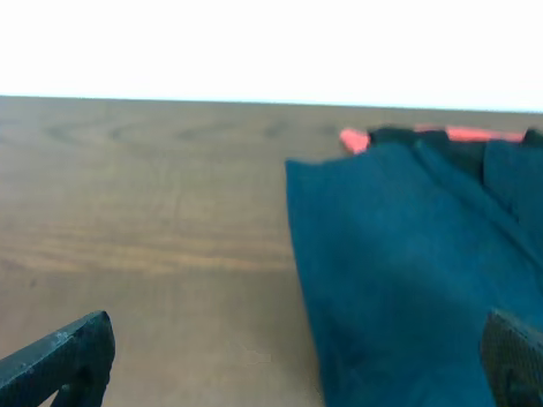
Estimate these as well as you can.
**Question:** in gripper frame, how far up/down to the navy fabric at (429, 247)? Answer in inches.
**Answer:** down 5.9 inches

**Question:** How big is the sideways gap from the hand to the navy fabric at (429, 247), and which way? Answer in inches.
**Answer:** right 6.0 inches

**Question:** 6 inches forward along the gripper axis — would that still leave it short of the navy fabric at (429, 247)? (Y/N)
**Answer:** Y

